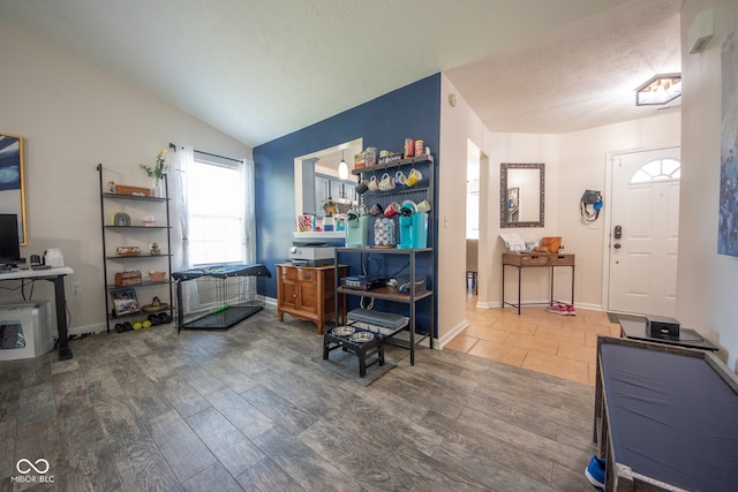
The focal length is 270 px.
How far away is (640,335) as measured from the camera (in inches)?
55.8

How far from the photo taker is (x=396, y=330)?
2.35 m

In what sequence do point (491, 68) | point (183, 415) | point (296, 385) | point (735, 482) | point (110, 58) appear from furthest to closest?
point (110, 58), point (491, 68), point (296, 385), point (183, 415), point (735, 482)

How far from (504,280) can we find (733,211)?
3045mm

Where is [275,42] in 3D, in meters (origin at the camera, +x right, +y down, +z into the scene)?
(-0.83, -1.81, 2.36)

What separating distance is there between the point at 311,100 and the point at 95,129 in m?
2.53

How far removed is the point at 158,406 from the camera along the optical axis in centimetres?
170

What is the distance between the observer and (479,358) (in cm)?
232

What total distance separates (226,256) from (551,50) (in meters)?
4.62

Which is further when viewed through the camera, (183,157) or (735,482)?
(183,157)

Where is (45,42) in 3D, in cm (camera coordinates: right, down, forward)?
(-341, -215, 281)

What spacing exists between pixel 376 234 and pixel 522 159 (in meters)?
2.84

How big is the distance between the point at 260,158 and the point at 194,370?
3333 mm

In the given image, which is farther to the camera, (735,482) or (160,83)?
(160,83)

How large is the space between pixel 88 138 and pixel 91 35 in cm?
105

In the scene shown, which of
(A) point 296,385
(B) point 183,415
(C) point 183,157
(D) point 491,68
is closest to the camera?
(B) point 183,415

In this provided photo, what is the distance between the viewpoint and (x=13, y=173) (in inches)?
104

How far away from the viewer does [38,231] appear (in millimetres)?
2793

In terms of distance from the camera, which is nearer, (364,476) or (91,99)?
(364,476)

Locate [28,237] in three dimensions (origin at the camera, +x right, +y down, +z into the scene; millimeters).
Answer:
(-3504, -83, 2738)

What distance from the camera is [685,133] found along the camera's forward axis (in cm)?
166

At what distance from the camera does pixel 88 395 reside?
1819 millimetres

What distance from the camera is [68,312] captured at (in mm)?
2967
